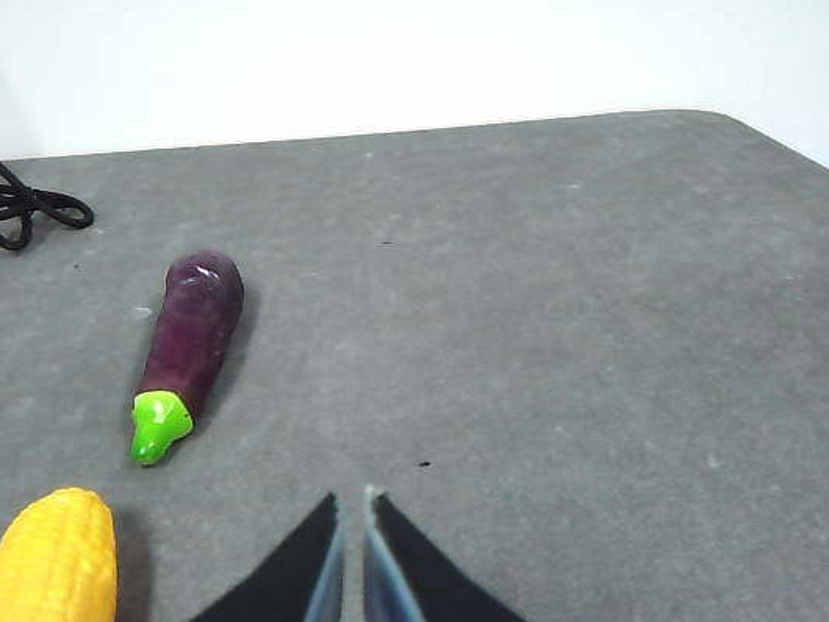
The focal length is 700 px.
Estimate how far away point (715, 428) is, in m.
0.326
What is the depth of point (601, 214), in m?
0.535
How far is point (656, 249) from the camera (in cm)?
48.1
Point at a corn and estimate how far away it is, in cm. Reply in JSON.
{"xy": [47, 585], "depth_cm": 21.8}
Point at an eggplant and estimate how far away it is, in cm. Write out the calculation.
Pixel: (204, 288)
Endpoints: (148, 350), (219, 368)
Apparent size = √((219 - 148)² + (368 - 350)²) = 73 px
Physical size ≈ 3.6 cm
Distance from the camera = focal length × physical size / apparent size = 700 × 3.6 / 73 = 34.5 cm
